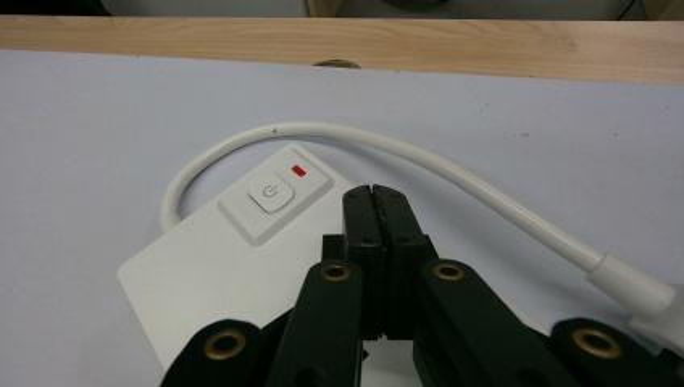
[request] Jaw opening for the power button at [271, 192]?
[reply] 1.3cm
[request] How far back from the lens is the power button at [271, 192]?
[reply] 13.2cm
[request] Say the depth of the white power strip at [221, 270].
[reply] 11.8cm
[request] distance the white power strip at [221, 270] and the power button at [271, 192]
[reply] 3.3cm
